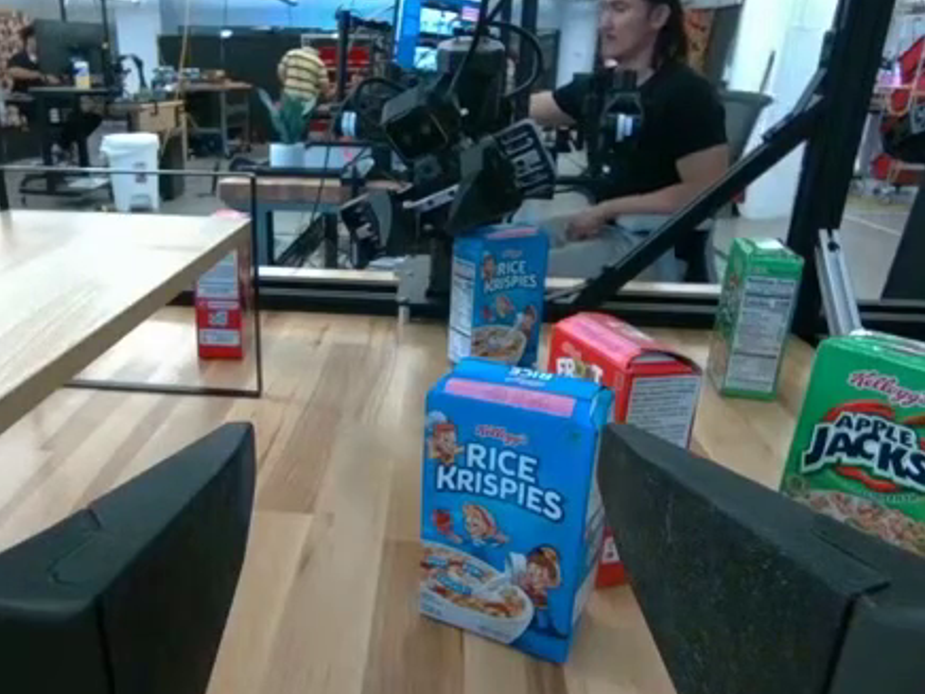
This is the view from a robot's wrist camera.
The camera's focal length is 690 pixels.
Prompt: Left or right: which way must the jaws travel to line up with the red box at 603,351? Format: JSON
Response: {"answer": "right"}

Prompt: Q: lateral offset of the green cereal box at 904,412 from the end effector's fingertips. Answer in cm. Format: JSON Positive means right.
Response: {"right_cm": 24.9}

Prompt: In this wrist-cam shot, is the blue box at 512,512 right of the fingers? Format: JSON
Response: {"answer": true}

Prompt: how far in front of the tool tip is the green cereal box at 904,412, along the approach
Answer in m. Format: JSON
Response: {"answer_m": 0.204}

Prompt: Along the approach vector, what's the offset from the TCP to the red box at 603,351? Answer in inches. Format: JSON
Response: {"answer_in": 8.5}

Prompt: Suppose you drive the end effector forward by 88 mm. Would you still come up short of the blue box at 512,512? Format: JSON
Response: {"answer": true}

